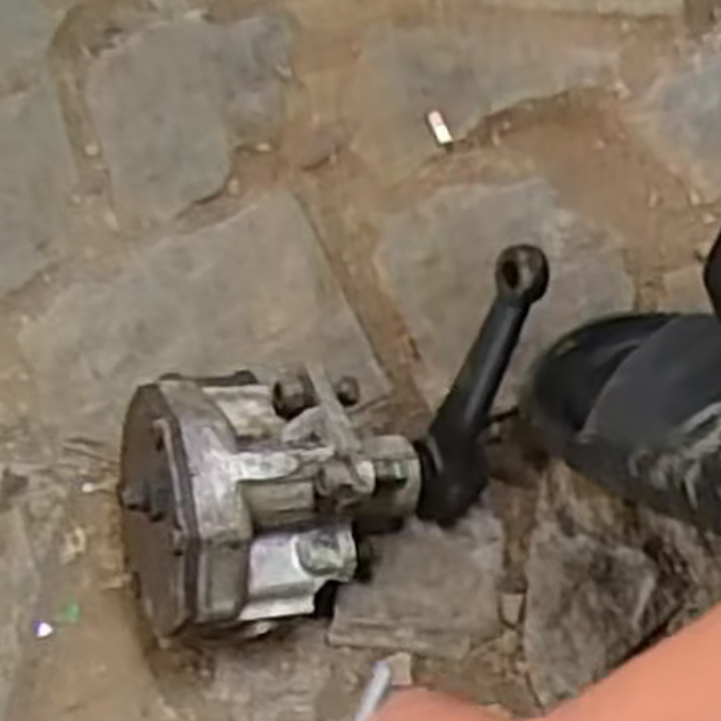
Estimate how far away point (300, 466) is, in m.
0.62
